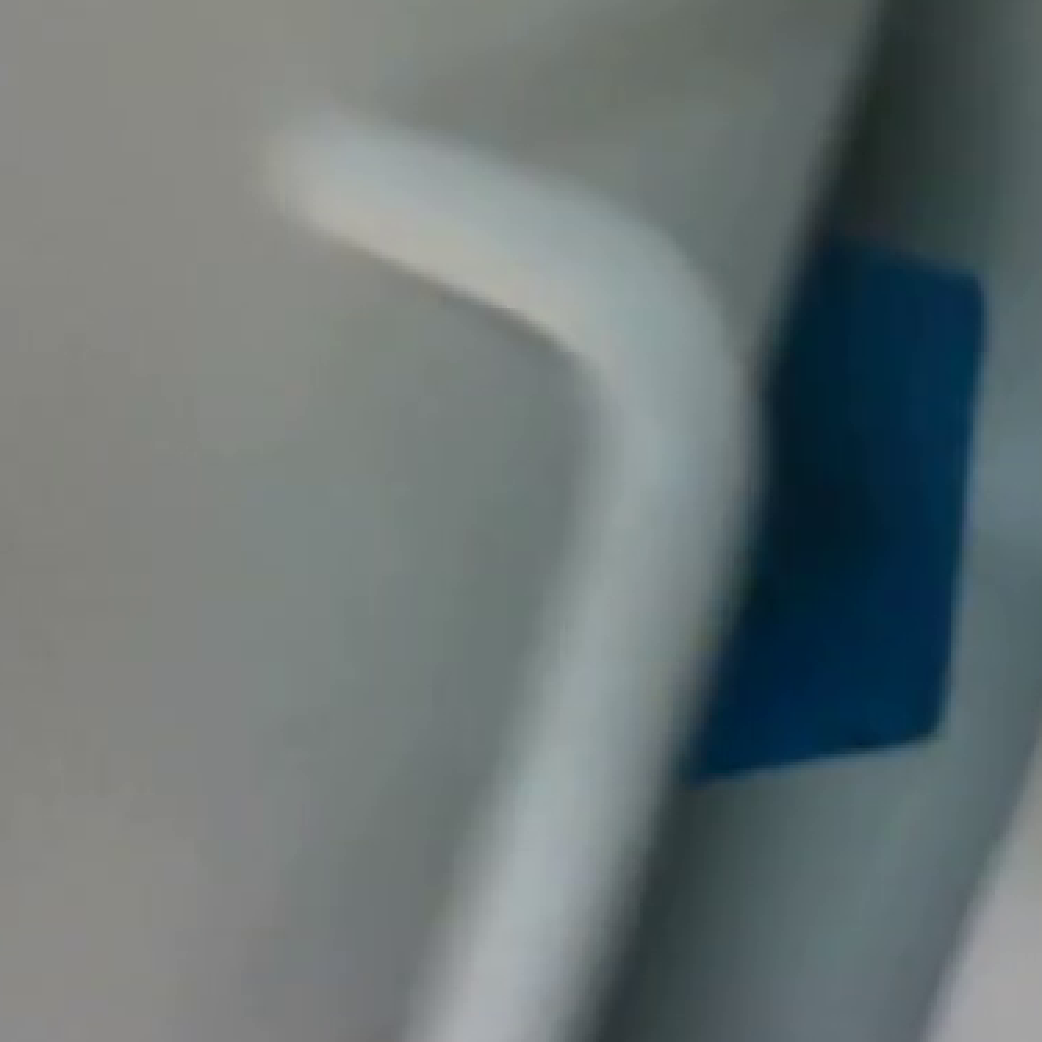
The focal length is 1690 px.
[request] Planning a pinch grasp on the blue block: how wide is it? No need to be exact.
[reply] About 2 cm.
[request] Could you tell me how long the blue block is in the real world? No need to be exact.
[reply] About 6 cm.
